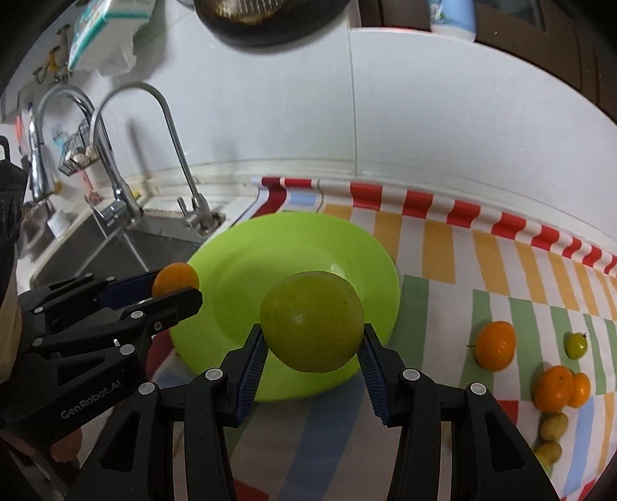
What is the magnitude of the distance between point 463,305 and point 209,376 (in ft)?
0.72

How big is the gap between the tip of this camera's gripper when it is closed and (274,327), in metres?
0.04

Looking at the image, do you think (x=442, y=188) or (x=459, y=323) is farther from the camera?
(x=442, y=188)

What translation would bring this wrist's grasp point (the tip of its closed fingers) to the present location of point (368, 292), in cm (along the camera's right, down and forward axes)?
(4.9, -1.2, 7.6)

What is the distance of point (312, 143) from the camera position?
11.85 inches

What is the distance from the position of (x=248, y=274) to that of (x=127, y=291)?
0.13 metres

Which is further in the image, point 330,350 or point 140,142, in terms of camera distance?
point 140,142

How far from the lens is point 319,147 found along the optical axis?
0.30 m

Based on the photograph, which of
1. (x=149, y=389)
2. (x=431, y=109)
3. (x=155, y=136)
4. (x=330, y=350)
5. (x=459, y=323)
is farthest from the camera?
(x=155, y=136)

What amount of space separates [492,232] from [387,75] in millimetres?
245

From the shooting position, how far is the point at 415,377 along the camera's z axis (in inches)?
2.78

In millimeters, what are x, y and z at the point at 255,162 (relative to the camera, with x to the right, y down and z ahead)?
(-91, -166, 354)

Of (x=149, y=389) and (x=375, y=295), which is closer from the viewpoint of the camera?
(x=149, y=389)

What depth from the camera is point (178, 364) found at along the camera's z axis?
0.586 feet

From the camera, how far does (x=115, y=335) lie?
0.249ft

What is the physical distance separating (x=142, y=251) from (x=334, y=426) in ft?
1.35

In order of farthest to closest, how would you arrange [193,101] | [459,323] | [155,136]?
[155,136]
[193,101]
[459,323]

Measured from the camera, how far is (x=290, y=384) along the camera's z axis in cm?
15.1

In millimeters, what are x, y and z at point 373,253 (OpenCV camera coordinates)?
(61, -12, 232)

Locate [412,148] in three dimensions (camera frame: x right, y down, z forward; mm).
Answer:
(127, -147, 256)

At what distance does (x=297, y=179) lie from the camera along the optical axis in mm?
323

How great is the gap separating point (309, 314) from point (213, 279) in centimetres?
18.0

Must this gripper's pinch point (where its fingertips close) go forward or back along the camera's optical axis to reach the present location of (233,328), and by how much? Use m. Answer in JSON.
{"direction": "forward", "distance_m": 0.071}

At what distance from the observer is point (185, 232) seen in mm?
363

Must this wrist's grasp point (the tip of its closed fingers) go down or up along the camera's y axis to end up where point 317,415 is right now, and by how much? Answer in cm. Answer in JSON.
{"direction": "down", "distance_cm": 7.1}

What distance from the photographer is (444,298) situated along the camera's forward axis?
20.3 cm

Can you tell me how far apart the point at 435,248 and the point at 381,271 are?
0.09 metres
